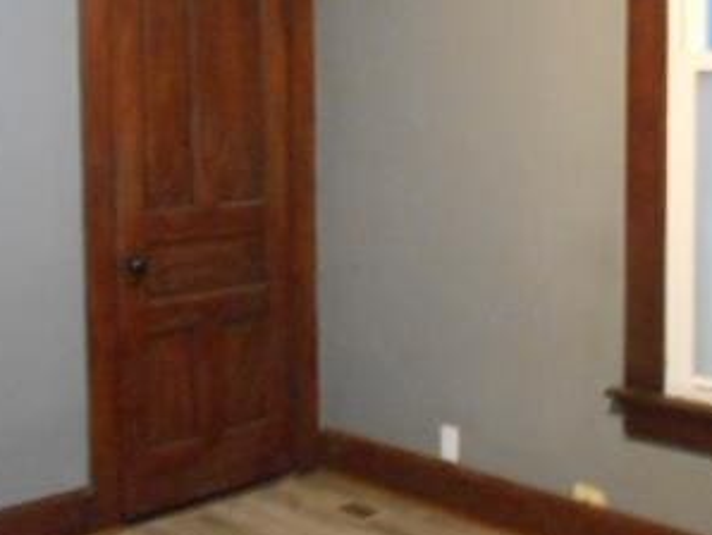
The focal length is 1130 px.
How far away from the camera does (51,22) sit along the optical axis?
3.52m

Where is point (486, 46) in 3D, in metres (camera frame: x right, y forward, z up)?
(0.43, 3.65, 0.72)

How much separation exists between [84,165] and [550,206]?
1494 millimetres

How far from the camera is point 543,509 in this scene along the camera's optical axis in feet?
12.0

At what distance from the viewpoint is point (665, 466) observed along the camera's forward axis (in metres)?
3.36

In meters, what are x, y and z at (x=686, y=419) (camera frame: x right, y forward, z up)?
(0.94, 3.27, -0.43)

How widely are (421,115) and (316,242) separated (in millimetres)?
717

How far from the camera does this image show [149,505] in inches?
155

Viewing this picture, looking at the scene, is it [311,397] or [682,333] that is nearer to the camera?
[682,333]

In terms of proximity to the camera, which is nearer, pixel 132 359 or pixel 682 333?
pixel 682 333

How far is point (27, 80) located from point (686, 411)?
222 centimetres

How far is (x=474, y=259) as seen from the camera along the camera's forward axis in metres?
3.79

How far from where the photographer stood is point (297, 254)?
14.1 ft

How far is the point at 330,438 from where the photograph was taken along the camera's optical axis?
4382mm

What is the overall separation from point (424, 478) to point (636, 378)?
98 cm

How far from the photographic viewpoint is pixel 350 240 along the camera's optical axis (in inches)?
166

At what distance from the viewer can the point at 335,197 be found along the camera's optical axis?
4.25 m

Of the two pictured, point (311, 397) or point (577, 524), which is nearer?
point (577, 524)

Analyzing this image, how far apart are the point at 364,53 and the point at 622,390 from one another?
1.52 meters

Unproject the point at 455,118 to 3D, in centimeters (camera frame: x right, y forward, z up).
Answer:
(33, 379, 51)

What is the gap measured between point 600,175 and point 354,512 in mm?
1467
